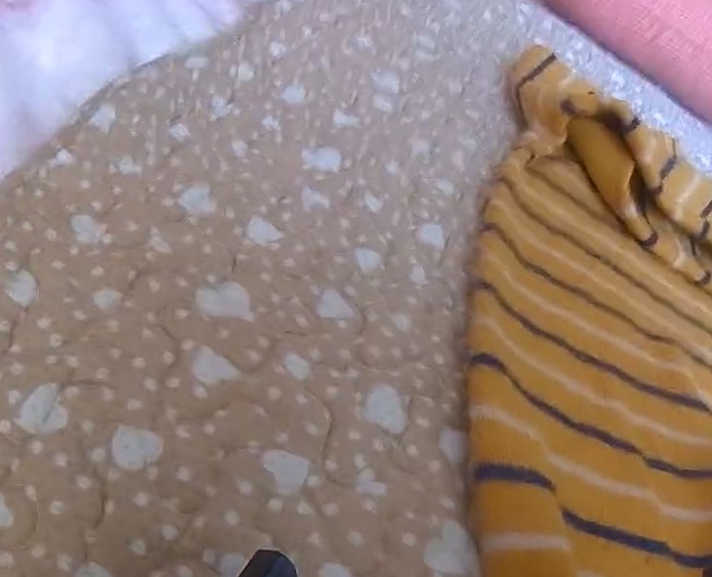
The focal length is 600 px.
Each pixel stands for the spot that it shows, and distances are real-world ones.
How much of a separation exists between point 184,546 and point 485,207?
0.203 metres

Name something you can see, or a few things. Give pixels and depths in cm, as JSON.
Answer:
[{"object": "yellow striped sweater", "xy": [664, 464], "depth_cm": 20.2}]

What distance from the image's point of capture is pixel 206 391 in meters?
0.154

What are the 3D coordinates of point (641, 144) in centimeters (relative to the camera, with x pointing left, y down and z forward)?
(-15.8, -8.9, 31.2)

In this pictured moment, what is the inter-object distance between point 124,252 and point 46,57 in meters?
0.132

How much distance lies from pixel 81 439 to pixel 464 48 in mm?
380

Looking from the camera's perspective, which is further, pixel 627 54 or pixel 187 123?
pixel 627 54

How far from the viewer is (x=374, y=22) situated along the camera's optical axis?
1.224 ft

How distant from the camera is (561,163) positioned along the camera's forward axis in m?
0.331

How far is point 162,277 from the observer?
17.5cm

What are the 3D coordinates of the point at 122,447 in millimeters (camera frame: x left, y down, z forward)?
(58, 35, 135)

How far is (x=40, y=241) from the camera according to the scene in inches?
6.49

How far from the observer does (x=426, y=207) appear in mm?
260

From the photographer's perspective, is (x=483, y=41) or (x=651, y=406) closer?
(x=651, y=406)

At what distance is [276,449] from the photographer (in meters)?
0.151

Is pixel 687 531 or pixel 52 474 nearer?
pixel 52 474

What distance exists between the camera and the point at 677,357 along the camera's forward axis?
25.2cm

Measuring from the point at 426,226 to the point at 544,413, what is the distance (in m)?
0.096
